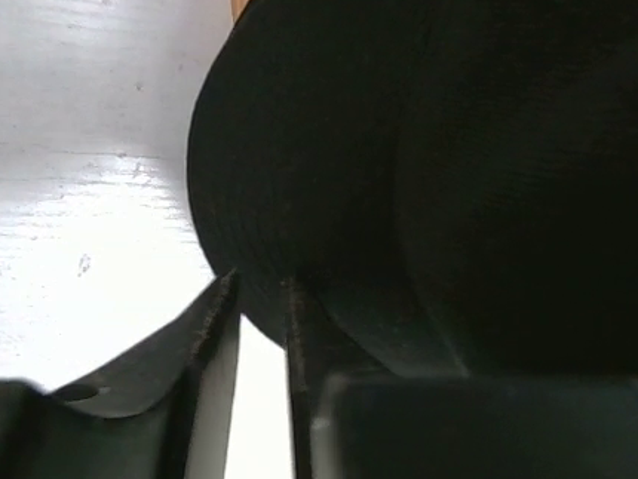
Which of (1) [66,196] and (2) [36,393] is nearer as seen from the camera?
(2) [36,393]

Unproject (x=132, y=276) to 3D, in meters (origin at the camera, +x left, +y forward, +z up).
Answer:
(0.068, 0.208, -0.013)

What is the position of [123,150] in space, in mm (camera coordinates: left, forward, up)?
(65, 189, 30)

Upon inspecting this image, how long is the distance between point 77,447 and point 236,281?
0.323ft

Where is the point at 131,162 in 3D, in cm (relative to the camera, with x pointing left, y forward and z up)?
(6.3, 19.2, 2.6)

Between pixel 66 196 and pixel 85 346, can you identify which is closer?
pixel 66 196

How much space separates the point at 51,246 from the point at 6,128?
42mm

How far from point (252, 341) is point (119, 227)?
7.7 centimetres

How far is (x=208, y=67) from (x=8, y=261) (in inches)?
3.65

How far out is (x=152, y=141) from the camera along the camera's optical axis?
192mm

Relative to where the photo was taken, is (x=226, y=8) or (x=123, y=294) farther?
(x=123, y=294)

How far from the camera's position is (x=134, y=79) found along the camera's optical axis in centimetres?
18.2

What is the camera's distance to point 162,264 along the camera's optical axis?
21.2cm

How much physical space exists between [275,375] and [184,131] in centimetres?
11.7

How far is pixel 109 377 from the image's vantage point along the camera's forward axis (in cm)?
8.2

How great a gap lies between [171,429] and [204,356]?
1.15 inches

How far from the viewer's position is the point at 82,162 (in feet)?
0.605

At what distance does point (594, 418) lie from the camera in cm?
3.5

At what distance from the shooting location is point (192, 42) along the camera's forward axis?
0.607ft

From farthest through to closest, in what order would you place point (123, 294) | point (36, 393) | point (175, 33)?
1. point (123, 294)
2. point (175, 33)
3. point (36, 393)

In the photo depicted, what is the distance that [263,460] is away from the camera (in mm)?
274

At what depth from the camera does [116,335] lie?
21.5 centimetres

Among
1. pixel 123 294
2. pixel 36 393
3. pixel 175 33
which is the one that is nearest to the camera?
pixel 36 393
